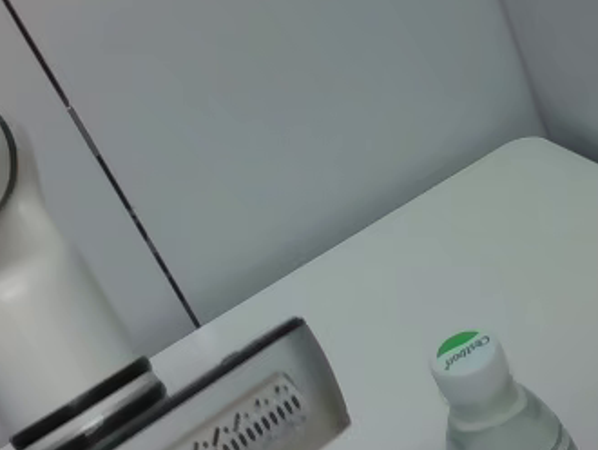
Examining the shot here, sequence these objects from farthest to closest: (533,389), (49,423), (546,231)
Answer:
(546,231) → (533,389) → (49,423)

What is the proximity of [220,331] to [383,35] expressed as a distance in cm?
28.1

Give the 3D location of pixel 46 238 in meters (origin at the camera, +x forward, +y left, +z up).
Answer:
(0.435, 0.097, -0.005)

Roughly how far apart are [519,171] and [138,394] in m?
0.58

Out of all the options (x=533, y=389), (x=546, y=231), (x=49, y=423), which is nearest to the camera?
(x=49, y=423)

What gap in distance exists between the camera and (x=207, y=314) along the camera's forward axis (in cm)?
95.6

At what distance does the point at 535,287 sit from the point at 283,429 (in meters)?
0.41

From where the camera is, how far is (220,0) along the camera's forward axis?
86.1 cm

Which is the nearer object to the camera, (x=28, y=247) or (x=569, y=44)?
(x=28, y=247)

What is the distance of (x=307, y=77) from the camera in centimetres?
90.8

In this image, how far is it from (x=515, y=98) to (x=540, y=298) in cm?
26.4

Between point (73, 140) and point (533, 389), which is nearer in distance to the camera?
point (533, 389)

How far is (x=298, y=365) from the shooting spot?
1.371ft

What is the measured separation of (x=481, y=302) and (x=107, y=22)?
0.35m

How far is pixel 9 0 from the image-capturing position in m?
0.81

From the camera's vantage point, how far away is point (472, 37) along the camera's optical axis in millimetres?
942

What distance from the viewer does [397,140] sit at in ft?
3.14

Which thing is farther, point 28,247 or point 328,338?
point 328,338

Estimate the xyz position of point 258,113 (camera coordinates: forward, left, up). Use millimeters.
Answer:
(906, 34, 92)

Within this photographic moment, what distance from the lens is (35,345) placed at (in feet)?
1.36

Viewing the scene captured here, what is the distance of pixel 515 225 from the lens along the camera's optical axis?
863 millimetres

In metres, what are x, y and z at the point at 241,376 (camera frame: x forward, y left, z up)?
(0.409, 0.021, -0.056)

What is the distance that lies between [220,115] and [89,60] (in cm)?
11.3
